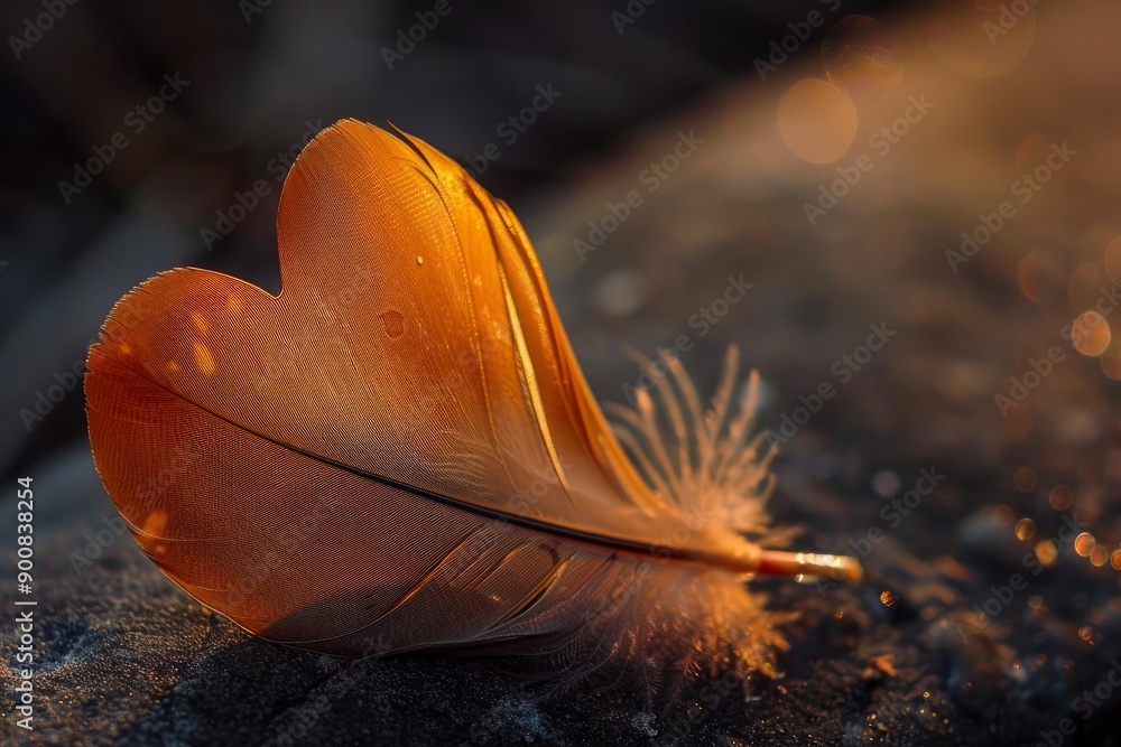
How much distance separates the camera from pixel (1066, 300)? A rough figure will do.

137 millimeters

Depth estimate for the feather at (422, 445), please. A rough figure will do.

95 millimeters

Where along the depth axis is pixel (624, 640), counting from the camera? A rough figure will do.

100 millimeters

